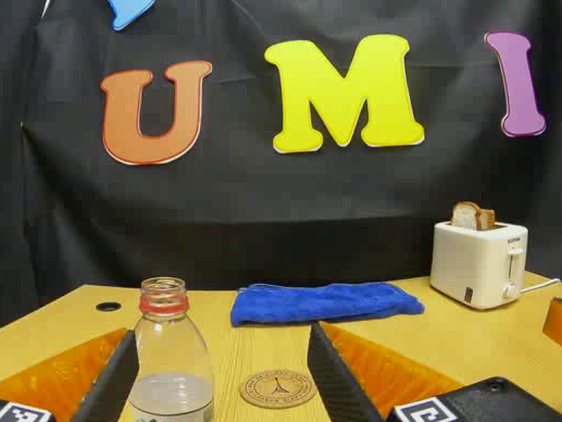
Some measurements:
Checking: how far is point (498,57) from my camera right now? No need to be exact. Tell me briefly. The estimated depth of point (498,57) from the camera is 28 in.
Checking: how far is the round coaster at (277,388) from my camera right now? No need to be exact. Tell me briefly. The estimated depth of the round coaster at (277,388) from the camera is 14 in.
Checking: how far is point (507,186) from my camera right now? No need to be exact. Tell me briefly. The estimated depth of point (507,186) from the camera is 29 in.
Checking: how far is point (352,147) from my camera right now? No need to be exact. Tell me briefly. The estimated depth of point (352,147) from the camera is 29 in.
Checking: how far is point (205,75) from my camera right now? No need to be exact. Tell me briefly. The estimated depth of point (205,75) from the camera is 29 in.
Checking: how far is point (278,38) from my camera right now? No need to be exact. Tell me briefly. The estimated depth of point (278,38) from the camera is 29 in.
